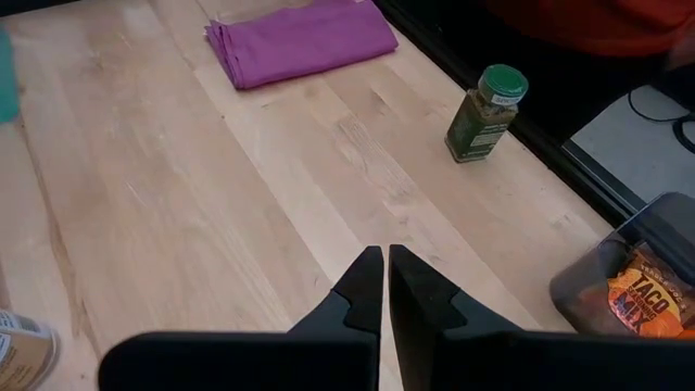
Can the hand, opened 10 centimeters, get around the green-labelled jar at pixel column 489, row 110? yes
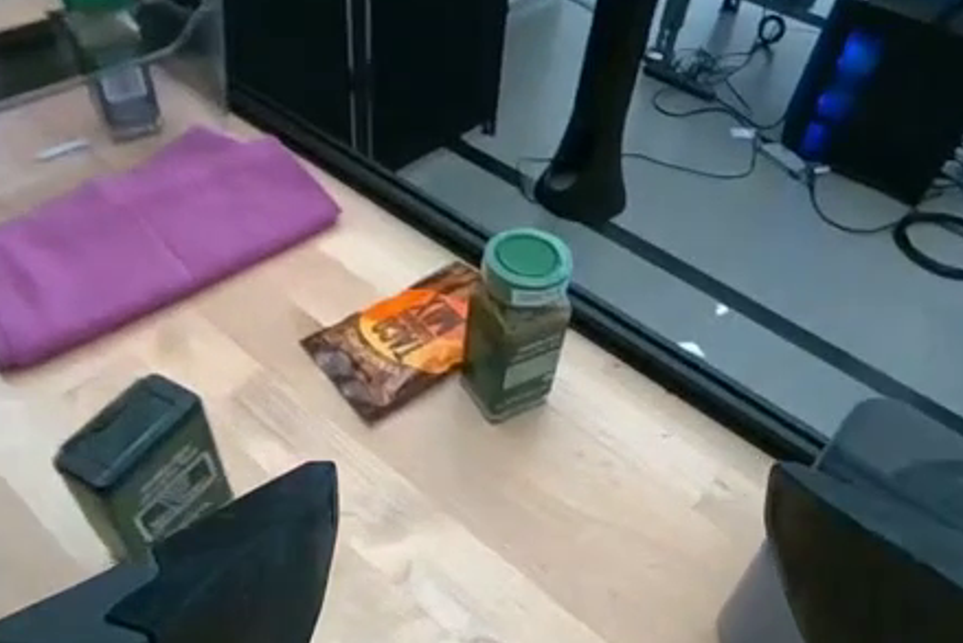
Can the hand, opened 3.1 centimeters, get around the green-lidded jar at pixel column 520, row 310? no
